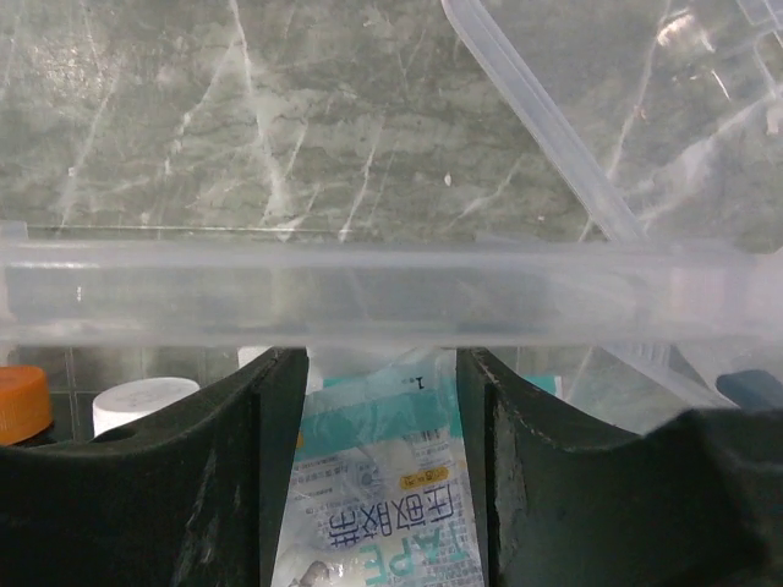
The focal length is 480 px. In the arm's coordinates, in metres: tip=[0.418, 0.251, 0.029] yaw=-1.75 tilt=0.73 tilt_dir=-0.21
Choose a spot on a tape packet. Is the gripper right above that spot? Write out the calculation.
Tape packet: at (385, 489)
Going straight down, the gripper lands at: (390, 338)
Gap right in the picture ≈ -0.002 m
Gap up in the picture ≈ -0.044 m
Picture right, in the arm's axes = (cos(yaw), sin(yaw)) = (cos(-1.75), sin(-1.75)) = (-0.178, -0.984)
Picture up, in the arm's axes = (-sin(yaw), cos(yaw)) = (0.984, -0.178)
Move = gap right × picture right + gap up × picture up = -0.002 × (-0.178, -0.984) + (-0.044) × (0.984, -0.178) = (-0.043, 0.010) m
Goal = tip + move = (0.418, 0.251) + (-0.043, 0.010) = (0.375, 0.261) m
Length of the move = √((-0.043)² + 0.010²) = 0.044 m
Lined up (within 0.02 m)? 0.044 ≥ 0.02, so no
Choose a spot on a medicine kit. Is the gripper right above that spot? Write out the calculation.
Medicine kit: at (367, 294)
Going straight down, the gripper lands at: (390, 338)
Gap right in the picture ≈ -0.008 m
Gap up in the picture ≈ 0.014 m
Picture right, in the arm's axes = (cos(yaw), sin(yaw)) = (cos(-1.75), sin(-1.75)) = (-0.178, -0.984)
Picture up, in the arm's axes = (-sin(yaw), cos(yaw)) = (0.984, -0.178)
Move = gap right × picture right + gap up × picture up = -0.008 × (-0.178, -0.984) + 0.014 × (0.984, -0.178) = (0.015, 0.005) m
Goal = tip + move = (0.418, 0.251) + (0.015, 0.005) = (0.433, 0.256) m
Length of the move = √(0.015² + 0.005²) = 0.016 m
Lined up (within 0.02 m)? 0.016 < 0.02, so yes
